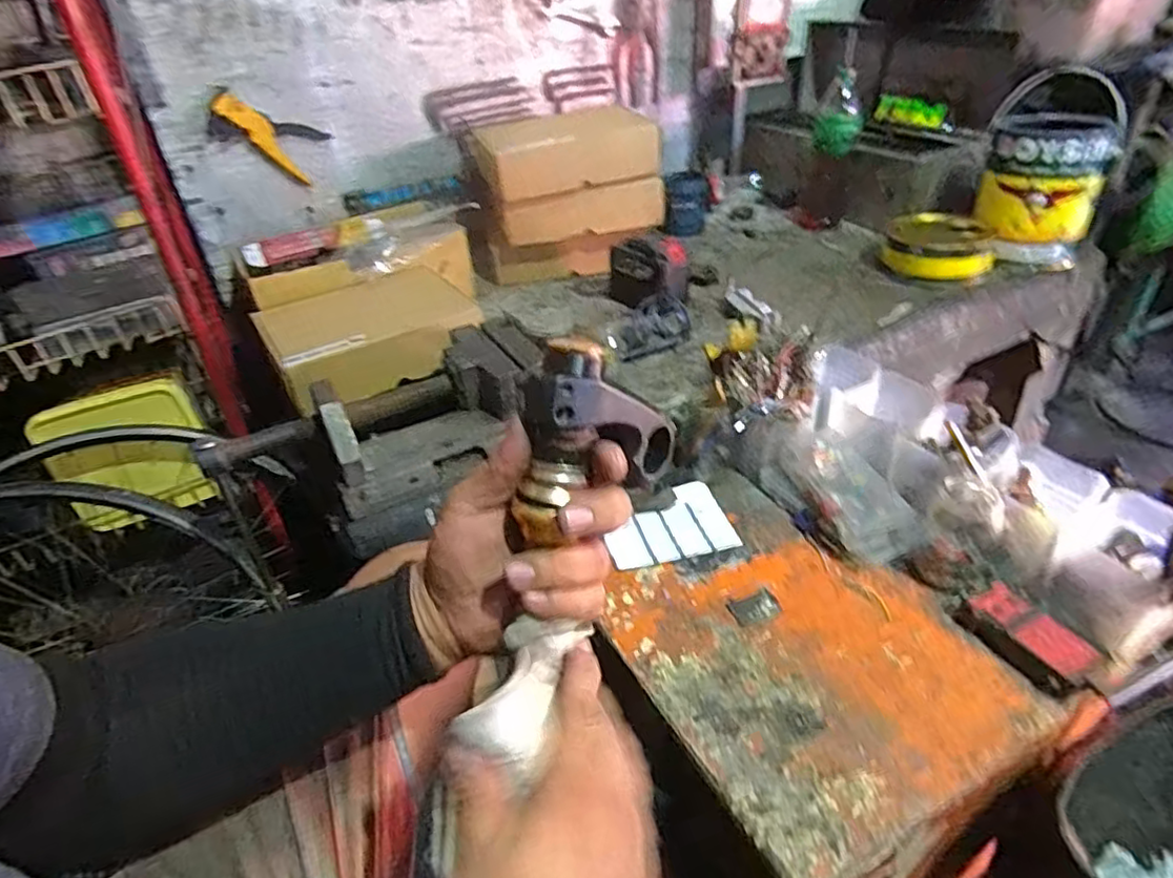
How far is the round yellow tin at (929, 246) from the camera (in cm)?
109.0
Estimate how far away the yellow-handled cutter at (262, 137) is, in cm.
104.5
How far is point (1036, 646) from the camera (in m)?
0.571
